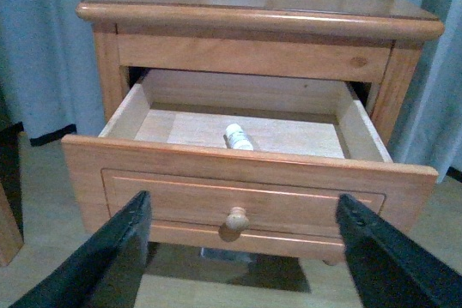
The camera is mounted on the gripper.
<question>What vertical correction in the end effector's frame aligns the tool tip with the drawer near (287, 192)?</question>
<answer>down: 160 mm</answer>
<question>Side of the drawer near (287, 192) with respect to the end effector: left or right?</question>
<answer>right</answer>
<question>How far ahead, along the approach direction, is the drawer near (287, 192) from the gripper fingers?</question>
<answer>199 mm</answer>
